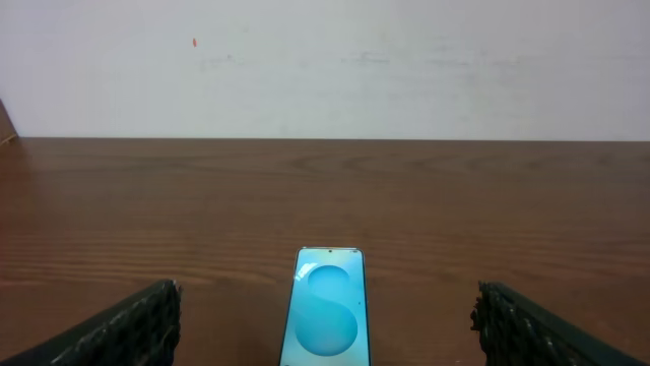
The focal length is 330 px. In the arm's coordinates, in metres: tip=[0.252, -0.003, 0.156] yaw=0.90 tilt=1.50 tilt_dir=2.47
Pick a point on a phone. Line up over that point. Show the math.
Phone: at (327, 315)
Where the gripper would land: below the picture
Offset right in the picture ≈ 0.006 m
Offset up in the picture ≈ 0.120 m
Picture right, in the arm's axes = (cos(yaw), sin(yaw)) = (cos(0.90), sin(0.90)) = (0.622, 0.783)
Picture up, in the arm's axes = (-sin(yaw), cos(yaw)) = (-0.783, 0.622)
Move = offset right × picture right + offset up × picture up = 0.006 × (0.622, 0.783) + 0.120 × (-0.783, 0.622) = (-0.090, 0.079) m
New position = tip + move = (0.252, -0.003) + (-0.090, 0.079) = (0.162, 0.076) m
Distance to move = √((-0.090)² + 0.079²) = 0.120 m
Lined up before the move (within 0.02 m)? 0.120 ≥ 0.02, so no
